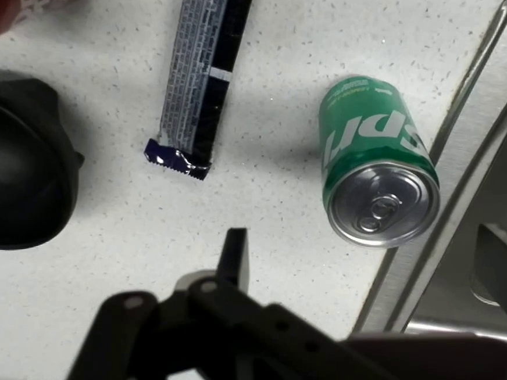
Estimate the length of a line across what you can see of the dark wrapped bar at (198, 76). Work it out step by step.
Real span: about 3.6 cm
Endpoints: (169, 69), (228, 85)
Span in the image = sqrt((228 - 169)^2 + (85 - 69)^2) = 61 px
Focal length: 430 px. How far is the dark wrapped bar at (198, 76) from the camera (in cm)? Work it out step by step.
Depth = focal length * real span / span in the image = 430 * 3.6 / 61 = 25.4 cm
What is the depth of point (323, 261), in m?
0.359
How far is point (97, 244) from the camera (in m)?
0.368
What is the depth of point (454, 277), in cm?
36.9
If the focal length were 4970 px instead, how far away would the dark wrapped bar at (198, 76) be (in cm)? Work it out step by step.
Depth = focal length * real span / span in the image = 4970 * 3.6 / 61 = 293.3 cm
